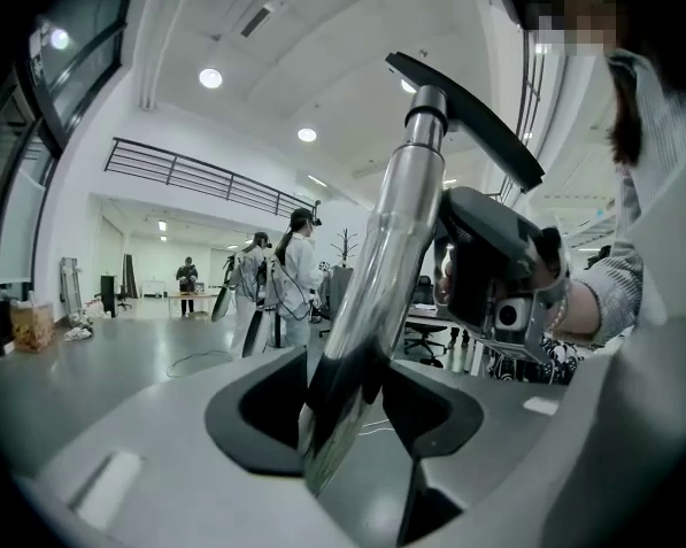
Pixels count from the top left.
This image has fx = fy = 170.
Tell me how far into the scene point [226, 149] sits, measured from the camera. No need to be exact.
Approximately 140 in
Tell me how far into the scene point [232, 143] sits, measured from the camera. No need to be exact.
Approximately 144 in
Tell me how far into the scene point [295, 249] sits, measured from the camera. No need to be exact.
Approximately 55 in
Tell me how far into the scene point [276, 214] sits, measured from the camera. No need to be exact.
Approximately 196 in
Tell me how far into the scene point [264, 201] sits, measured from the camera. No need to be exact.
Approximately 184 in
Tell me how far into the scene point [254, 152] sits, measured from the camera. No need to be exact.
Approximately 168 in
